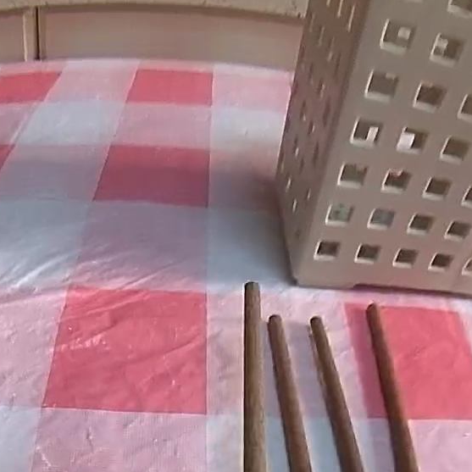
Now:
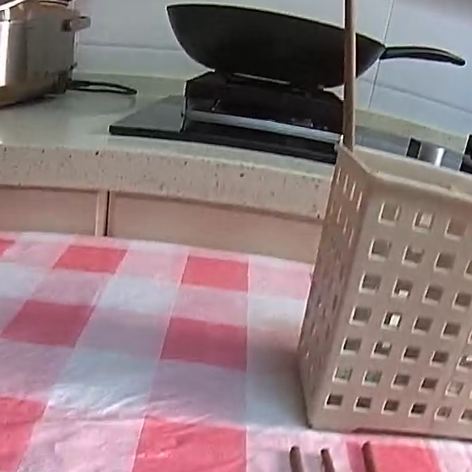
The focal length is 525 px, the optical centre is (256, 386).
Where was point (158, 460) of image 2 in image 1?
[84, 351]
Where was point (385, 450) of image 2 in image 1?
[397, 315]
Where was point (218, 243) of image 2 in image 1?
[173, 53]
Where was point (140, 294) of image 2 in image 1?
[73, 120]
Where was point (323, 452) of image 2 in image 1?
[313, 322]
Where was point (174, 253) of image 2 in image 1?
[120, 69]
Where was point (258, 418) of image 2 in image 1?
[224, 274]
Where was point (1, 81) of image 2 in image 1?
out of view
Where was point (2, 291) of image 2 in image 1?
out of view
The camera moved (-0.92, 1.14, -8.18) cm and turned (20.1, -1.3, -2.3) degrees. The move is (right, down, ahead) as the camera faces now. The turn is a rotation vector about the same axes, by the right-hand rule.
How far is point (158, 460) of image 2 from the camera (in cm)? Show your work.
Same point in image 1: (84, 351)
Lens distortion: too large to triangulate
Depth ≈ 26.1 cm
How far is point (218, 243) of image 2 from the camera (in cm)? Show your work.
Same point in image 1: (173, 53)
Lens distortion: too large to triangulate
Depth ≈ 49.0 cm
